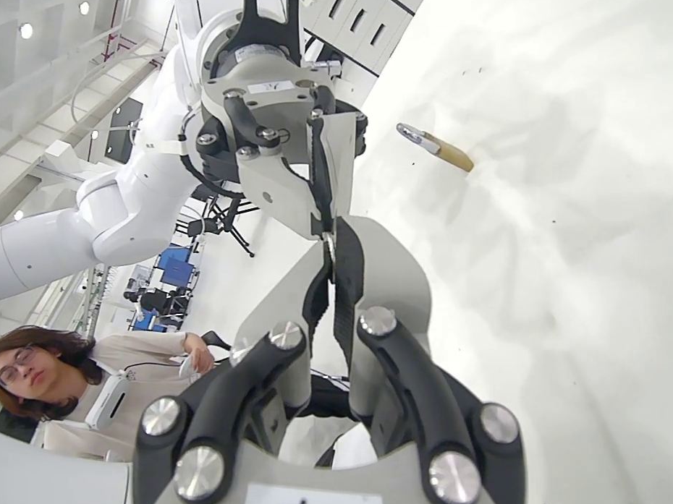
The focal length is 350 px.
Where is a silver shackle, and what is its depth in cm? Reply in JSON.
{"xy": [437, 148], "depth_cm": 26.6}
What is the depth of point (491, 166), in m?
0.257
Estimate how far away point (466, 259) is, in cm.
25.2
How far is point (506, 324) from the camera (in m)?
0.207
